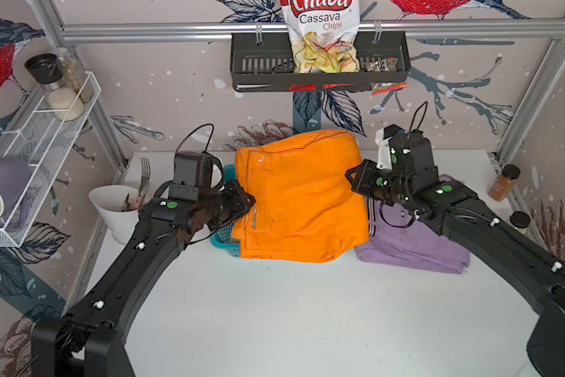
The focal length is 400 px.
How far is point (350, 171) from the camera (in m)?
0.854
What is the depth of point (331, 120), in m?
1.206
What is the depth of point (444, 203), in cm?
60.3
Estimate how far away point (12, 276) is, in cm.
82.2
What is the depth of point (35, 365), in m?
0.436
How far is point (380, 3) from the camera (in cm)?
94.6
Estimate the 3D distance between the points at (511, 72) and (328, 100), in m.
0.502
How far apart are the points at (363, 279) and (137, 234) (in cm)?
60.5
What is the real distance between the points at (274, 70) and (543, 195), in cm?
80.6
